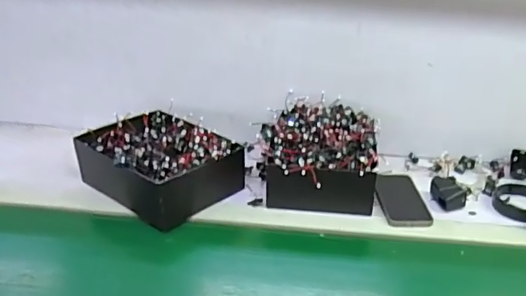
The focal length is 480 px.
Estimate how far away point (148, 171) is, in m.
0.790
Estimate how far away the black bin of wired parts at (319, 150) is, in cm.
85.9
